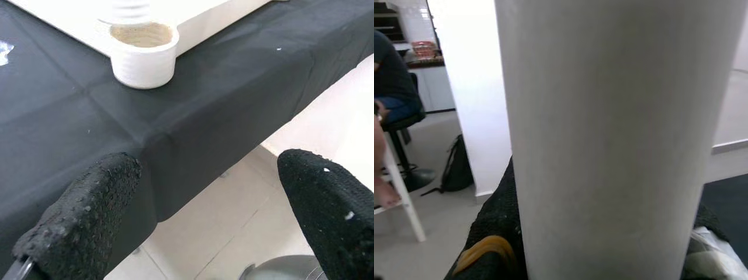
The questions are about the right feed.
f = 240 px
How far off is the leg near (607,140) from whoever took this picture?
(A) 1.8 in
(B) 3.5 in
A
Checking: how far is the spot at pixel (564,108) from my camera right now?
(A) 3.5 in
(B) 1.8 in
B
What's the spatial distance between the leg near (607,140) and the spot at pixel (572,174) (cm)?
1.1 cm
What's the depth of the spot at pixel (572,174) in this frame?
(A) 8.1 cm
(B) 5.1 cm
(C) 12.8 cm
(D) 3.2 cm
B
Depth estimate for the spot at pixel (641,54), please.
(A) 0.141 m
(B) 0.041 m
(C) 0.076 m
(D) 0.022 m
B
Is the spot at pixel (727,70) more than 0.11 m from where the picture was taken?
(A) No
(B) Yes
A
